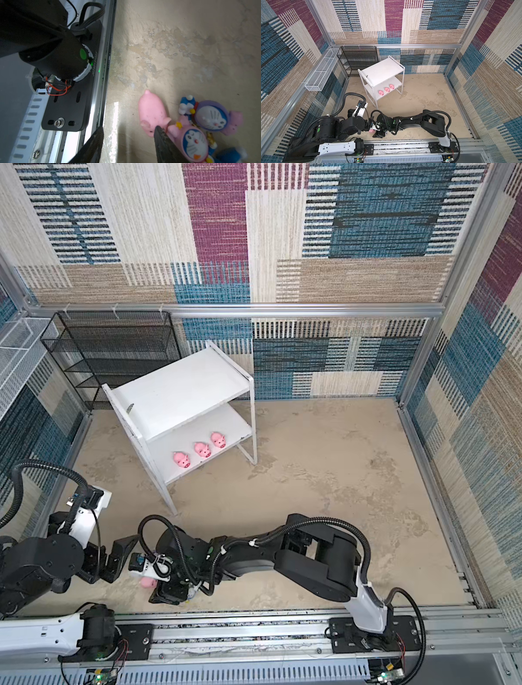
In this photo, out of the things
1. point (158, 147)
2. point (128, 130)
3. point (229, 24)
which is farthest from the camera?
point (229, 24)

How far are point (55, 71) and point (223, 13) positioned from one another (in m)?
0.270

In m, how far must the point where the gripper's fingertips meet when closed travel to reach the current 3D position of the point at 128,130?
0.029

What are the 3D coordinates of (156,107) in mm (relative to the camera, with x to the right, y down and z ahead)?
(30, 28, 101)

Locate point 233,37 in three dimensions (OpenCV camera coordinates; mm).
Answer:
(155, -59, 136)

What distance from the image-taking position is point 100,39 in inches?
7.27

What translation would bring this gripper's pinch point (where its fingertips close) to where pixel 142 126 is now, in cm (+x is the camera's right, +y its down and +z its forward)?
(1.6, -0.3, 0.5)

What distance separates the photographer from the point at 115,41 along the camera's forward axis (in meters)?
0.176

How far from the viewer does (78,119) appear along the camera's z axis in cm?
13.0

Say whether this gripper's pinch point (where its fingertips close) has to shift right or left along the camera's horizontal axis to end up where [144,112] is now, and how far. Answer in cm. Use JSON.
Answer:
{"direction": "right", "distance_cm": 1.8}

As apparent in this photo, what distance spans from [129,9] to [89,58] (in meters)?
0.133

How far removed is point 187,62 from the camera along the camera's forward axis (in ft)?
0.448

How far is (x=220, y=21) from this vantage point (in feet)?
0.487

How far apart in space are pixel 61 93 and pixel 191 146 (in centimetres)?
18.1

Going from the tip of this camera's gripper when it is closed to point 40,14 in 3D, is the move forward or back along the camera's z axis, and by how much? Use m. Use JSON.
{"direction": "back", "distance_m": 0.026}

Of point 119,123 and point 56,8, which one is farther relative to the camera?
point 119,123

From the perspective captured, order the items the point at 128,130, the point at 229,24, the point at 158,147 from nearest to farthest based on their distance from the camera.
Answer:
the point at 158,147, the point at 128,130, the point at 229,24

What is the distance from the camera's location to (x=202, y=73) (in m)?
0.128

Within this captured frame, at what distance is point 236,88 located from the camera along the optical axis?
0.375 ft

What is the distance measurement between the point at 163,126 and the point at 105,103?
0.277 ft

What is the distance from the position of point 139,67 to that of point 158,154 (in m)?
0.106

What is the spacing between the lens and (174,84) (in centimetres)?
13.0

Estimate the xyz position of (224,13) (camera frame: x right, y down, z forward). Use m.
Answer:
(0.158, -0.105, 0.152)

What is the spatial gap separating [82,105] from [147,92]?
9.7 cm

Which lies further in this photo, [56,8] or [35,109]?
[35,109]

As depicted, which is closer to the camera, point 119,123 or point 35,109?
point 119,123

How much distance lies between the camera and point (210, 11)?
158 millimetres
